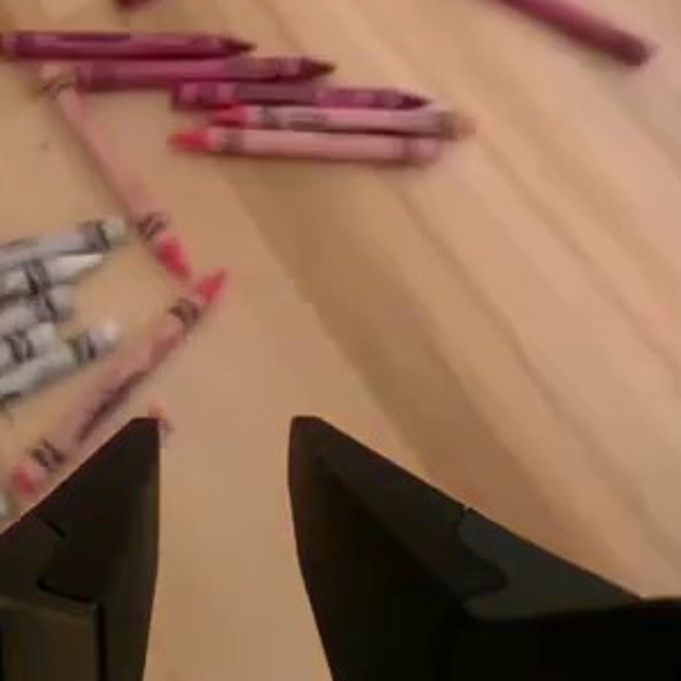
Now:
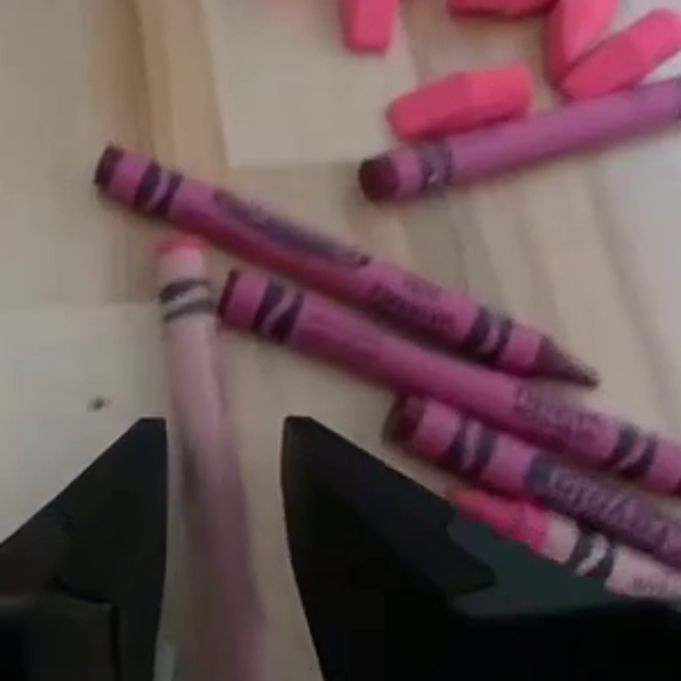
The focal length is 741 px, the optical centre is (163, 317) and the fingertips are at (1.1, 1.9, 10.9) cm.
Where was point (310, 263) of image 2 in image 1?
[109, 46]
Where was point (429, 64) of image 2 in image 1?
out of view
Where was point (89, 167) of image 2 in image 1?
out of view
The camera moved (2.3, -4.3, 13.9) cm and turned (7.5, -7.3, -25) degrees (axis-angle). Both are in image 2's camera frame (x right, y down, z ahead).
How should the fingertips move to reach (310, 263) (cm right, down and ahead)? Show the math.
Match in image 1: (109, 46)
Lens distortion: small
Without the rotation = (109, 46) rotated by (-7.5, 7.3, 25) degrees = (297, 170)
Disparity in y = 170 − 263 = -93 px
Pixels from centre = 170 − 317 = -147 px
Depth = (focal length × move down − pixels from centre × move ahead) / disparity = (741 × (-4.3) − (-147) × 13.9) / (-93) = (-3186.3 − (-2043.3)) / (-93) = -1143 / (-93) = 12.3 cm
Right of the camera = (x − centre x) × depth / focal length = (310 − 163) × 12.3 / 741 = 2.4 cm
Down from the camera = (y − centre y) × depth / focal length = (263 − 317) × 12.3 / 741 = -0.9 cm
From the fingertips = (right, down, depth) − fingertips = (2.4, -0.9, 12.3) − (1.1, 1.9, 10.9) = (1.3, -2.8, 1.4) cm
Between the fingers? no
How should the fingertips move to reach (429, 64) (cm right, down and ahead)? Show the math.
Match in image 1: out of view, so can't triangulate
Depth ≈ 15.1 cm
Right of the camera = (x − centre x) × depth / focal length = (429 − 163) × 15.1 / 741 = 5.4 cm
Down from the camera = (y − centre y) × depth / focal length = (64 − 317) × 15.1 / 741 = -5.2 cm
From the fingertips = (right, down, depth) − fingertips = (5.4, -5.2, 15.1) − (1.1, 1.9, 10.9) = (4.3, -7.1, 4.2) cm
Between the fingers? no
